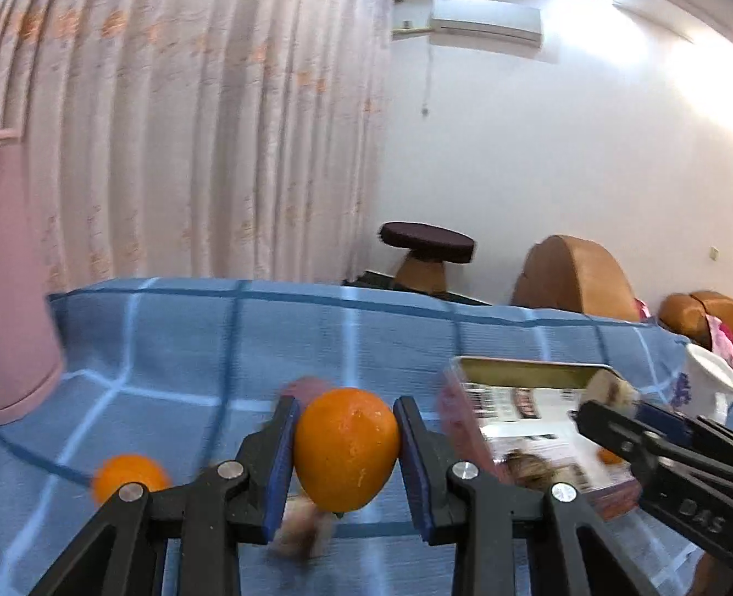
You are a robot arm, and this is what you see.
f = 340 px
Estimate the distance that separates the surface at x=433, y=580 and the surface at x=60, y=396. (in m) Reply in plain English.

I'd say 0.312 meters.

Estimate the distance that separates the surface at x=460, y=378 and the surface at x=414, y=366. (in m) Reply in plain English.

I'd say 0.062 meters.

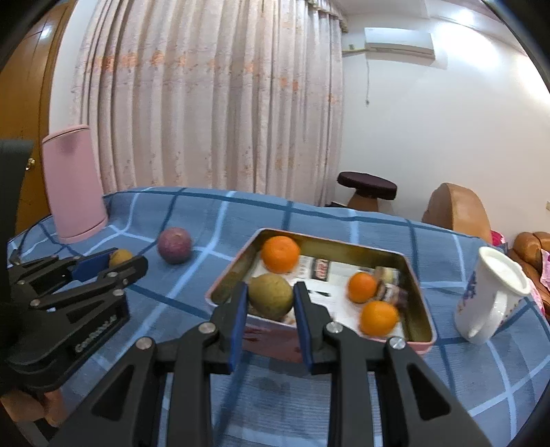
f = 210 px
Estimate the distance that separates the surface at x=133, y=308 and the surface at x=293, y=209. (in m) Reply in plain English.

I'd say 0.266 meters.

Estimate the distance that separates the surface at x=210, y=157 and the surface at x=100, y=147. (in m) Reply in plain English.

I'd say 0.667 meters.

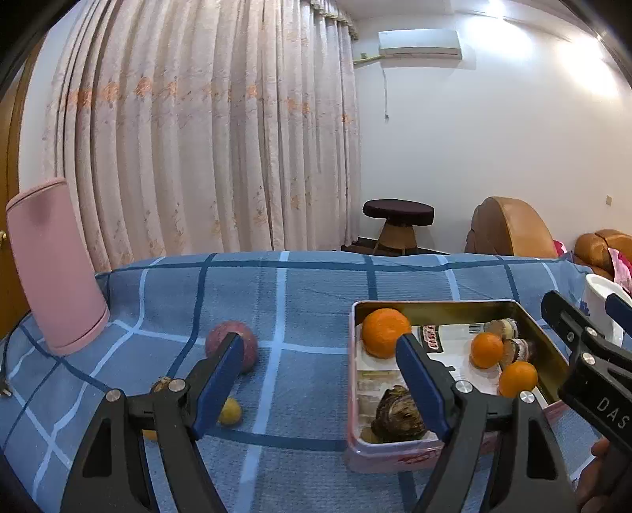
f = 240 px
Estimate the distance that separates the surface at x=245, y=142 and the surface at x=193, y=118. (in m) Reply in plain English.

I'd say 0.326 meters.

Estimate the distance that separates the surface at x=435, y=126 and the surface at x=138, y=209. (in m) Reply in plain English.

I'd say 2.428 meters.

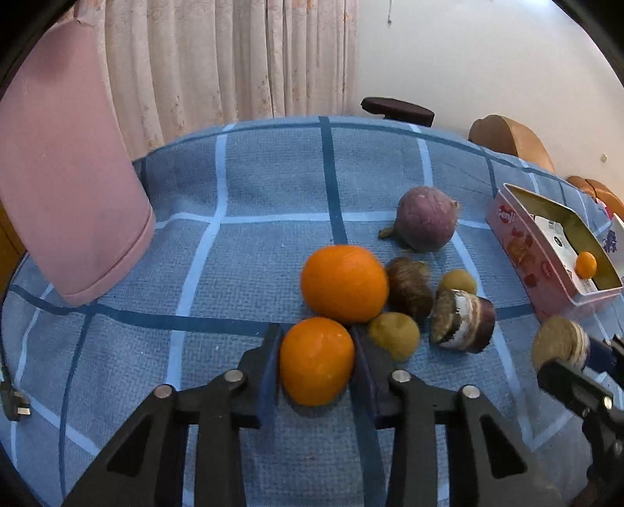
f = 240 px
Estimate the distance that separates the surface at x=476, y=227 and the surface at x=427, y=102. (in m) Reply in plain English.

I'd say 2.395 meters.

Estimate the distance that separates the surface at x=473, y=150 and the surface at x=335, y=429. (in m) Reply in plain English.

I'd say 0.319 meters.

